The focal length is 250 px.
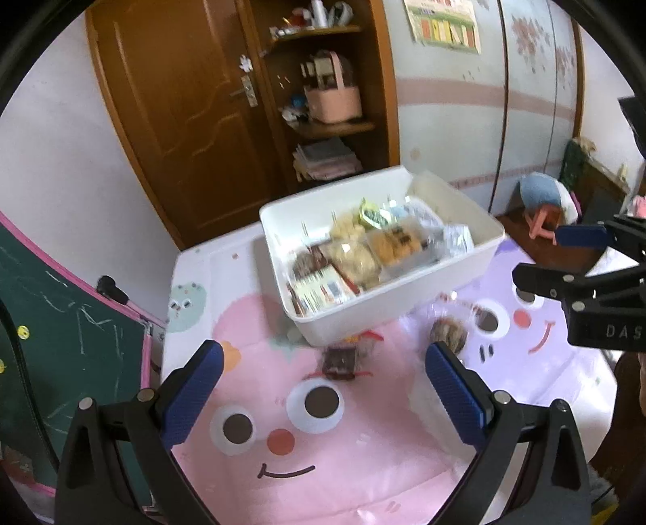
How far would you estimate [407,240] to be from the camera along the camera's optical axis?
1.035 ft

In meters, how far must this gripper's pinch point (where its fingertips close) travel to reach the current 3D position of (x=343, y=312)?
0.13

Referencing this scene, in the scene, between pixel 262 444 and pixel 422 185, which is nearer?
pixel 262 444

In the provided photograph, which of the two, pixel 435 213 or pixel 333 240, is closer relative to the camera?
pixel 333 240

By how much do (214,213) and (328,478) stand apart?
1593mm

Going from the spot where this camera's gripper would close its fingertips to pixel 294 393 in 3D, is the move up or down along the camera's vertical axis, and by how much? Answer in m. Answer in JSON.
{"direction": "down", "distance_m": 0.111}

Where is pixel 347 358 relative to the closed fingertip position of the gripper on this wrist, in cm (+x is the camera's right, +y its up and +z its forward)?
(3.0, -6.4, 14.7)

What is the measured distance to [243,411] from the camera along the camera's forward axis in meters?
0.27

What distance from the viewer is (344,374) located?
0.26m

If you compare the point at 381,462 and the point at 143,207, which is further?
the point at 143,207

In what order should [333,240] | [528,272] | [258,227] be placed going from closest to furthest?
[528,272]
[333,240]
[258,227]

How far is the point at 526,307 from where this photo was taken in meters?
0.28

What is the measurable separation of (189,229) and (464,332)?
1.68m

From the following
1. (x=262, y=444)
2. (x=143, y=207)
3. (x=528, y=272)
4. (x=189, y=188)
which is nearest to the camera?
(x=528, y=272)

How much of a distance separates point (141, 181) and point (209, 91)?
0.67 metres

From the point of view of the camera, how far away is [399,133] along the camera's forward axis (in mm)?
835

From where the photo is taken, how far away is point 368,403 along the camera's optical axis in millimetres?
254

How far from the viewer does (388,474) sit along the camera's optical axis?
192 mm

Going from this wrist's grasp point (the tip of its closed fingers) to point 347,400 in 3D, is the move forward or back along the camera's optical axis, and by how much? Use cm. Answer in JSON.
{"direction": "forward", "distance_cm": 13.1}

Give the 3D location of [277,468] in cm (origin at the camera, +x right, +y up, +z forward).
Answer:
(-5.0, -21.9, 21.4)

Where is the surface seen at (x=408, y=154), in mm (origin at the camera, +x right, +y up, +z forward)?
(366, 504, 912)

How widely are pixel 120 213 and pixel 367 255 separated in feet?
4.04

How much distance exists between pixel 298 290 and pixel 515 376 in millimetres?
318

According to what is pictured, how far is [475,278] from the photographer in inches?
13.16

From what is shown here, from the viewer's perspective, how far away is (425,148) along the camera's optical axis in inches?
35.69

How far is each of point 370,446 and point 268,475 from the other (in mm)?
120

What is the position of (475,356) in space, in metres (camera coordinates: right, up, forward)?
(0.197, -0.105, 0.260)
